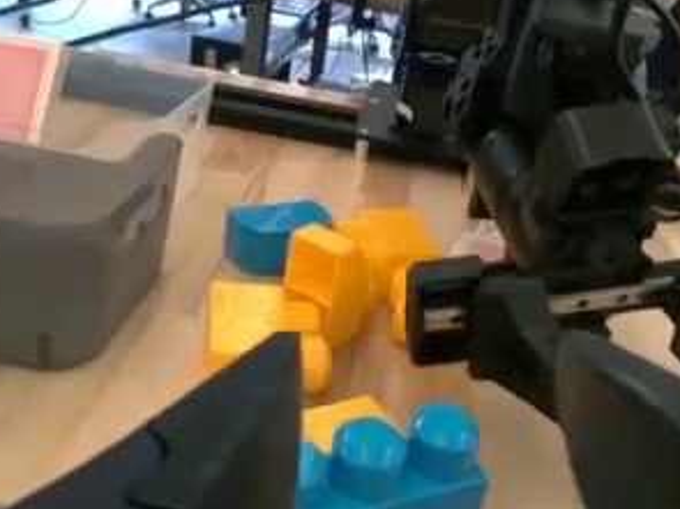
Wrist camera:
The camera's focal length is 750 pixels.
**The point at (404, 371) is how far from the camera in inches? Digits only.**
15.8

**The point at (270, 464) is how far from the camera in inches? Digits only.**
3.2

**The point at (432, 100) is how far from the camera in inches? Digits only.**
26.9

